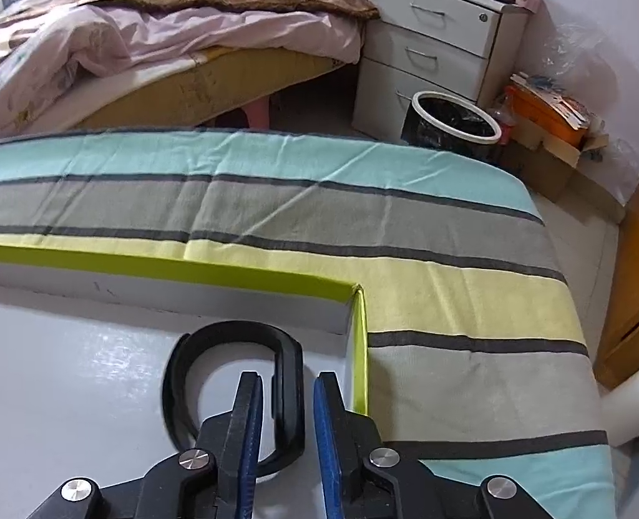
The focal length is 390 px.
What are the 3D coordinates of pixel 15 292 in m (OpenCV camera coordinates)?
(-0.163, 0.015, 0.158)

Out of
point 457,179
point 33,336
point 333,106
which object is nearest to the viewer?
point 33,336

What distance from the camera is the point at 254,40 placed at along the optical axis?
0.789 meters

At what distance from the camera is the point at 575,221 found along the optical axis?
1111 millimetres

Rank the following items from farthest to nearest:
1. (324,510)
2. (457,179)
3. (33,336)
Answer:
1. (457,179)
2. (33,336)
3. (324,510)

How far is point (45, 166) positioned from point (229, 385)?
0.232 metres

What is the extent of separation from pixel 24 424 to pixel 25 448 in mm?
11

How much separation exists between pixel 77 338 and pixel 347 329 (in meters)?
0.123

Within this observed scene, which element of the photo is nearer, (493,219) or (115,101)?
(493,219)

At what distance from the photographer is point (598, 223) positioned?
3.734ft

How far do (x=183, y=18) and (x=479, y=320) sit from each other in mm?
880

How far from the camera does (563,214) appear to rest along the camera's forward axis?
1126 mm

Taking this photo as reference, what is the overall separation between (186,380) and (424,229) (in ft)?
0.501

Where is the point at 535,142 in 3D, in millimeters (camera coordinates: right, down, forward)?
(705, -388, 1070)

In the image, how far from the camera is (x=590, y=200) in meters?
1.201

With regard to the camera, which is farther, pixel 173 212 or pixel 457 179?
pixel 457 179

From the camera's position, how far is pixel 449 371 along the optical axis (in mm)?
161

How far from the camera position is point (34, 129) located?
52.0 centimetres

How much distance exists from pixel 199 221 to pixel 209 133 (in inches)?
3.53

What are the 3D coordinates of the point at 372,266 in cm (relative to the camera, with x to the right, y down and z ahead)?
(2.7, 0.3, 19.7)

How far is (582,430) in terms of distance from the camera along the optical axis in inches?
5.58

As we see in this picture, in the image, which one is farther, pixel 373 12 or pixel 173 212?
pixel 373 12

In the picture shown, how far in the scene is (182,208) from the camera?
214mm
